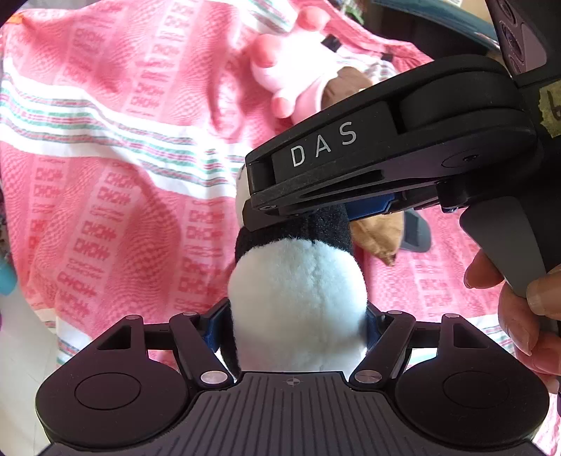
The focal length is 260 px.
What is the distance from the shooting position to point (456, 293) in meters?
0.247

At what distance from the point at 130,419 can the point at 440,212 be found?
38.3 cm

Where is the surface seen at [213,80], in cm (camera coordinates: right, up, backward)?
(-9.2, 18.6, -26.1)

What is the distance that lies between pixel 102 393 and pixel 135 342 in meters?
0.028

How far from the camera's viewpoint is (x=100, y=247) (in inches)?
7.15

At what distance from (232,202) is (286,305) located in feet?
0.564

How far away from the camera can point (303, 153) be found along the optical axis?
0.067 meters

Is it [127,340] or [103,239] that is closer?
[127,340]

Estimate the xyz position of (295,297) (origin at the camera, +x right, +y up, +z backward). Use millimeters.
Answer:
(2, -24, -103)

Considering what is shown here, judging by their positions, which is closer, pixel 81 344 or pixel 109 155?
pixel 81 344

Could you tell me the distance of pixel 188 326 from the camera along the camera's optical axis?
3.42 inches

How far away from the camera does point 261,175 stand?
3.02 inches

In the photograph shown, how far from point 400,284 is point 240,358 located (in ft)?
0.619

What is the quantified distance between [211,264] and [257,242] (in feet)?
0.447

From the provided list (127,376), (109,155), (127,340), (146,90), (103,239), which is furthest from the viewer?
(146,90)

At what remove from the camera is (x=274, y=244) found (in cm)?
10.8

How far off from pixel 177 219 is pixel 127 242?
56mm

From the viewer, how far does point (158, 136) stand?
0.246 metres

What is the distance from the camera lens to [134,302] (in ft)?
0.597

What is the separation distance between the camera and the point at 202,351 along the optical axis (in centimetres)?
7.2

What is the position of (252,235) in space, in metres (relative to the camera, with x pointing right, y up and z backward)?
(-0.017, 0.001, -0.113)

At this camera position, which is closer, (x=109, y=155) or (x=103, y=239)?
(x=103, y=239)

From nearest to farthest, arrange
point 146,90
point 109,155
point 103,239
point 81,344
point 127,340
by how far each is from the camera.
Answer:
point 127,340
point 81,344
point 103,239
point 109,155
point 146,90
